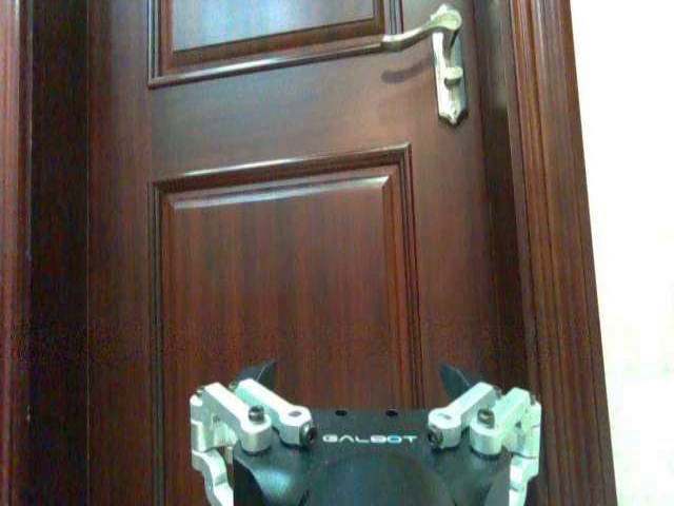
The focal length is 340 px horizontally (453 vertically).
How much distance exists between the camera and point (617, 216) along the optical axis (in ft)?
1.42

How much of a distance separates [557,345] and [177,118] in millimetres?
650

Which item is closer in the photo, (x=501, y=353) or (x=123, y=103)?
(x=501, y=353)

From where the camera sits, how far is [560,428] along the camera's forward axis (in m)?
0.41

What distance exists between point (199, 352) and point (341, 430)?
1.699 ft

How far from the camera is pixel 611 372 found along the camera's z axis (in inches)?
16.44

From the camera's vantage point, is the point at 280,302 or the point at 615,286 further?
the point at 280,302

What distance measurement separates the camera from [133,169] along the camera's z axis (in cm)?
61.9

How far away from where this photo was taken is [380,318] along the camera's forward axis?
551 millimetres

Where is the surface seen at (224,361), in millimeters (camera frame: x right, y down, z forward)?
(-197, 129, 578)

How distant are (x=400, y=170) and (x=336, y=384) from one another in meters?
0.28

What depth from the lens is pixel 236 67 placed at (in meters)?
0.61

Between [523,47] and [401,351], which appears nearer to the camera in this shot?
[523,47]

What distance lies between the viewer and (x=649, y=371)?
41.4 centimetres

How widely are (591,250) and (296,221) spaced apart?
0.41 metres

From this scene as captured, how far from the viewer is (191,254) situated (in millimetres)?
598

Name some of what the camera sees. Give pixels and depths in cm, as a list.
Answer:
- wooden door [284,254]: 57.8 cm

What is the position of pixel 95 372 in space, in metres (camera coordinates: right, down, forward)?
(-0.434, 0.151, 0.602)
